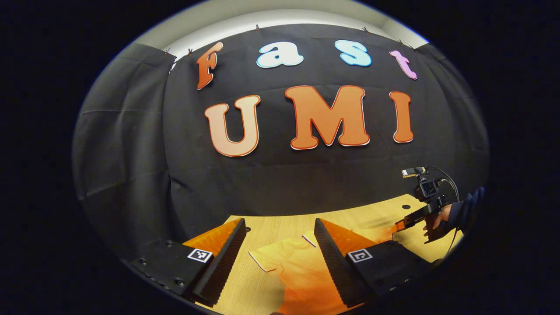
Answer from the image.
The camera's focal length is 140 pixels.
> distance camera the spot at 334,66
Around 50.2 centimeters.
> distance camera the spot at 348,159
Around 59.4 centimeters.
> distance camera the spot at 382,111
Around 50.9 centimeters.
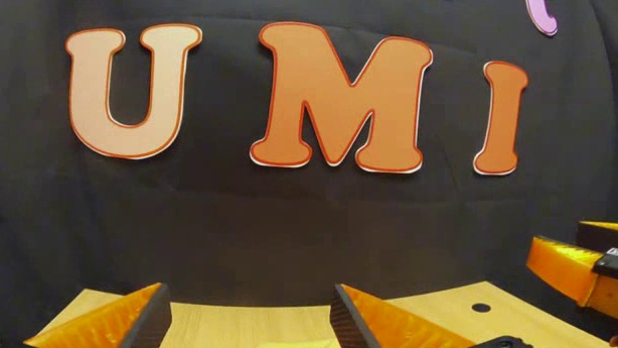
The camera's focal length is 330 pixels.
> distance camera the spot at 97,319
Around 9.5 centimeters.
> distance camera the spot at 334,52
Around 61.3 centimeters.
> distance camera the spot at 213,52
Around 57.7 centimeters.
